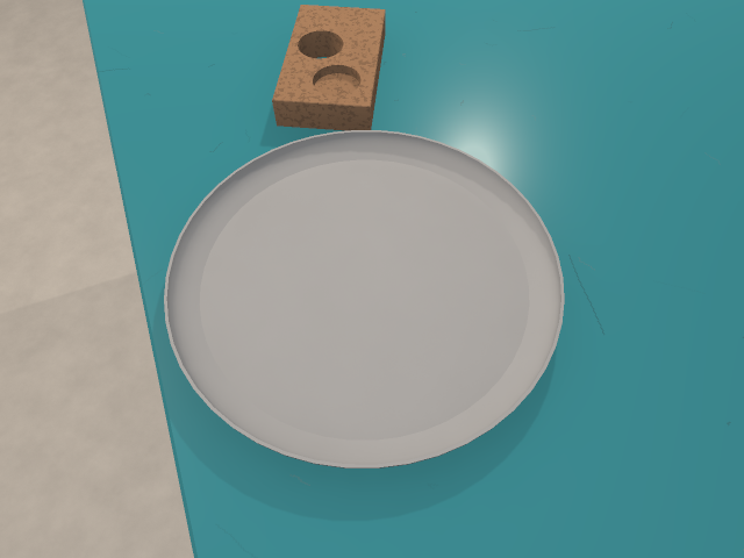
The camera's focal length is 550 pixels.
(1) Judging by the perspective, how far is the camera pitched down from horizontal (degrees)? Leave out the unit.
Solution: 57
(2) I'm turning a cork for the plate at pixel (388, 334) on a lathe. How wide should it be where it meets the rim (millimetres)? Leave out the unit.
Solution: 209
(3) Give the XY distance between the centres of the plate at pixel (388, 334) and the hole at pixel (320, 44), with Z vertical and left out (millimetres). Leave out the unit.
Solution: 189
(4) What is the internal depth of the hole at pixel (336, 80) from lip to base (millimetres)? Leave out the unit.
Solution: 7
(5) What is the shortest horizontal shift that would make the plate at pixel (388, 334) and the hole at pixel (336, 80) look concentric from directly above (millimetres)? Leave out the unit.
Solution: 148
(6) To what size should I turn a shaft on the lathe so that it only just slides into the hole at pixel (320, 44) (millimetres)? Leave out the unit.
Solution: 32
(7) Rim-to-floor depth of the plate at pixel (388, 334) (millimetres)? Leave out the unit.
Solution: 11
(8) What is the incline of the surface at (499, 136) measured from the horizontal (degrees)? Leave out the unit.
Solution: 0
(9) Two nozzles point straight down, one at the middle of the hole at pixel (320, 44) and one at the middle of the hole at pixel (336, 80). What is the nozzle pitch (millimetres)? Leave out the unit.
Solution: 41
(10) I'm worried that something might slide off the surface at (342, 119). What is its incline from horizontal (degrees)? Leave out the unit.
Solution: 90
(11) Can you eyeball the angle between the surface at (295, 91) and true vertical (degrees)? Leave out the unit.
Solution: 90
